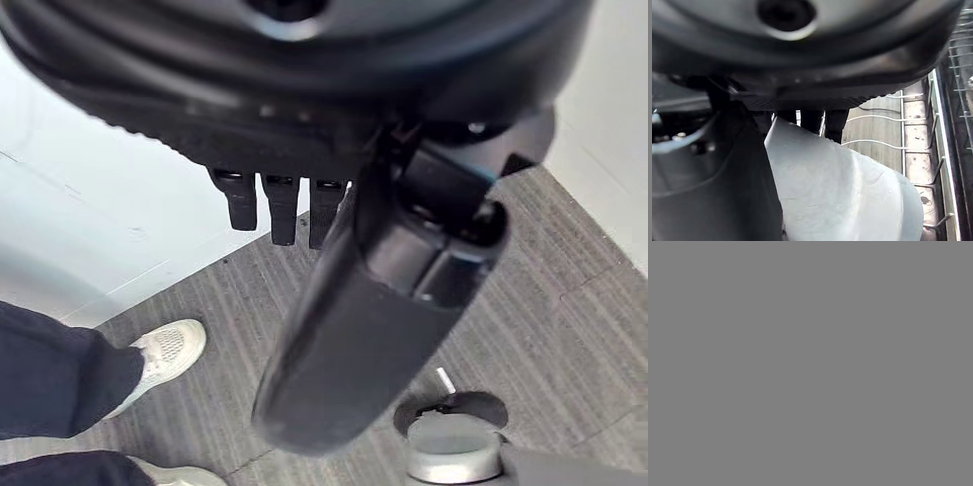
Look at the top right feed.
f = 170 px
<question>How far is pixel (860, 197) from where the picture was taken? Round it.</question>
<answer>0.11m</answer>
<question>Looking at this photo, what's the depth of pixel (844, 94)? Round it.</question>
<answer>0.07m</answer>
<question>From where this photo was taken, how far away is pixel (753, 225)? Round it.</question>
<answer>0.06m</answer>
